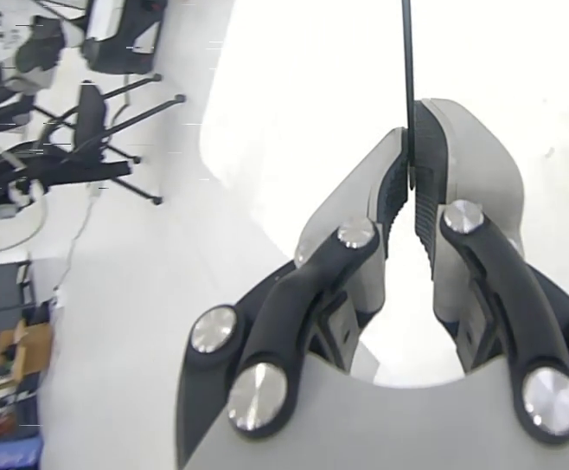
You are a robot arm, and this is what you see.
farther of the point at (492,151) and the point at (554,189) = The point at (554,189)
viewer distance to the point at (34,319) = 4.03 metres
the point at (49,420) observed depth = 4.08 metres
the point at (152,164) depth value = 2.78 metres
